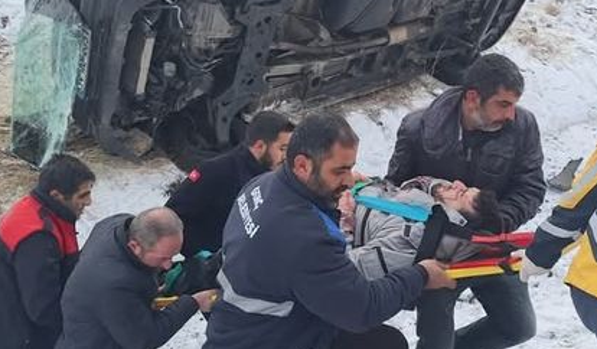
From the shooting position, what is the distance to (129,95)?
224 inches

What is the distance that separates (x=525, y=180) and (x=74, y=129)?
12.8 ft

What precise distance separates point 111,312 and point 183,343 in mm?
1932

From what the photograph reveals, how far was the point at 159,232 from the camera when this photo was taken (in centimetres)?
321

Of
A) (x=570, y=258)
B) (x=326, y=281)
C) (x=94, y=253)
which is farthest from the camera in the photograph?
(x=570, y=258)

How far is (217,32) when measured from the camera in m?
5.51

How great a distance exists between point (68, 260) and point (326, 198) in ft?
4.36

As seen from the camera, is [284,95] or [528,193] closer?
[528,193]

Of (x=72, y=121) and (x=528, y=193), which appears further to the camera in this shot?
(x=72, y=121)

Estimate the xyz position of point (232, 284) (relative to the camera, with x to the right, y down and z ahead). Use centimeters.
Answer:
(-22, 38, 297)

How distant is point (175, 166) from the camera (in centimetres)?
631

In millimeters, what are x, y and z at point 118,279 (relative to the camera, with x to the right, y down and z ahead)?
(-663, 390, 3242)

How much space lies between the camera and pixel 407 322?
526 cm

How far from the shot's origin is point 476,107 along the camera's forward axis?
355cm

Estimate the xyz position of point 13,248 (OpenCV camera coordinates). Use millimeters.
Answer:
(-1126, 297, 3513)

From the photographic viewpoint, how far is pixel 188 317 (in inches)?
134

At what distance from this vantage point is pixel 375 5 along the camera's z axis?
6069 mm

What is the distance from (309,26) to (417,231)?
3.25 metres

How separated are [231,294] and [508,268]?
3.64ft

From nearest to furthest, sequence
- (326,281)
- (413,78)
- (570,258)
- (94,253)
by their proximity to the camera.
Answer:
(326,281) → (94,253) → (570,258) → (413,78)

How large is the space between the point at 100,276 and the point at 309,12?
3443 mm

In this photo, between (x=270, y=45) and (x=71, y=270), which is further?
(x=270, y=45)

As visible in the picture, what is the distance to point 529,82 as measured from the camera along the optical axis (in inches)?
323
